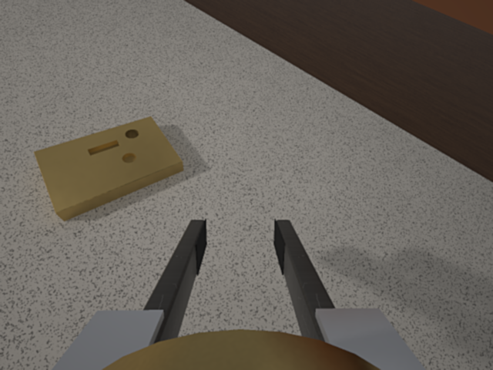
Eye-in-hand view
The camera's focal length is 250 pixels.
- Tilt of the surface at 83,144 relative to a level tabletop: 0°
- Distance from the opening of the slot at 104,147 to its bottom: 0.5 cm
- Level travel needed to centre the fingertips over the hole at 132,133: 15.5 cm
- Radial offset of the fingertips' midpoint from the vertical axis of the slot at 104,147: 15.5 cm
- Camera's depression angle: 55°
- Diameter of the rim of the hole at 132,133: 1.3 cm
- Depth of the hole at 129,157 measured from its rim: 0.5 cm
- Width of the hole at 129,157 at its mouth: 1.2 cm
